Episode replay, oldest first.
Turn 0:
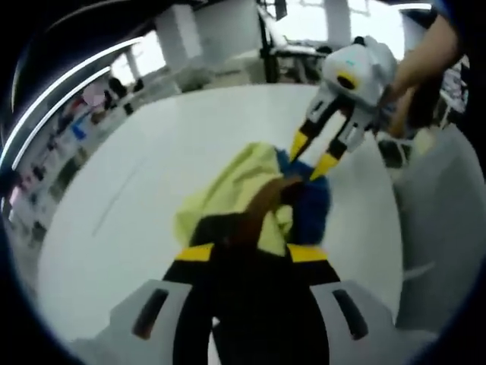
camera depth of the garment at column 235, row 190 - 16.9 cm
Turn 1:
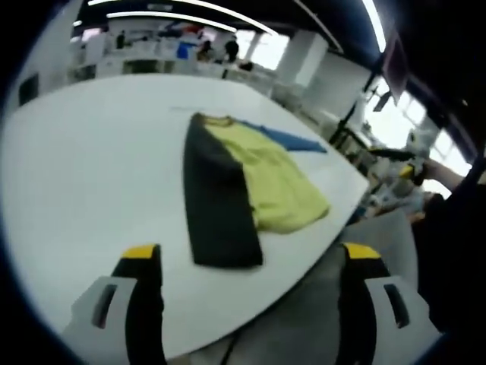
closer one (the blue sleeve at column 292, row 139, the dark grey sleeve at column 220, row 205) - The dark grey sleeve
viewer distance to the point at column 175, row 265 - 16.8 cm
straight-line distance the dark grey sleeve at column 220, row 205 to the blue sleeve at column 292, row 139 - 45.8 cm
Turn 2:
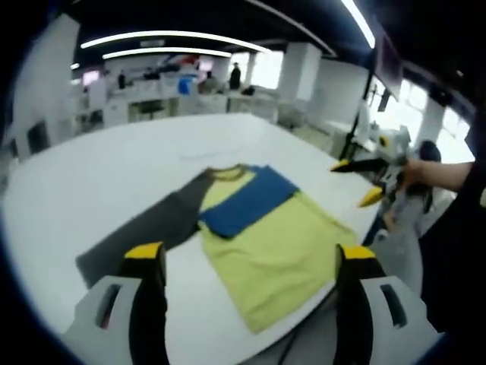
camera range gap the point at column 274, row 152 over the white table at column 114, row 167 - 31.1 cm
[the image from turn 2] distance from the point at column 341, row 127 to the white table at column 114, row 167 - 256.9 cm
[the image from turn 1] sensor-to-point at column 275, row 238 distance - 25.9 cm
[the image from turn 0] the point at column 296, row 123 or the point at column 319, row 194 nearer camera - The point at column 319, row 194
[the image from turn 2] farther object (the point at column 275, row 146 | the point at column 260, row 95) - The point at column 260, row 95
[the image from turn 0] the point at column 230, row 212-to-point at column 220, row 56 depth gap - 354.1 cm
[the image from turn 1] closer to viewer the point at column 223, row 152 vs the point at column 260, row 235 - The point at column 260, row 235
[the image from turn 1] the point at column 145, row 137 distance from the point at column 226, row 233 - 28.8 cm
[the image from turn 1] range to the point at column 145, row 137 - 31.2 cm
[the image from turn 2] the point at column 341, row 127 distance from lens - 205.4 cm
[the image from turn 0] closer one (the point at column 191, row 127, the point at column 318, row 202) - The point at column 318, row 202
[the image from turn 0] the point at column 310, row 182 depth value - 20.8 cm
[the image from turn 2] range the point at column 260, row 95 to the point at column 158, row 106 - 209.7 cm
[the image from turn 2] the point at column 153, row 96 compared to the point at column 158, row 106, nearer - The point at column 153, row 96
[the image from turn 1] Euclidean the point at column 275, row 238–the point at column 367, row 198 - 126.2 cm
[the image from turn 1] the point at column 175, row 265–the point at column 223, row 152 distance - 23.6 cm
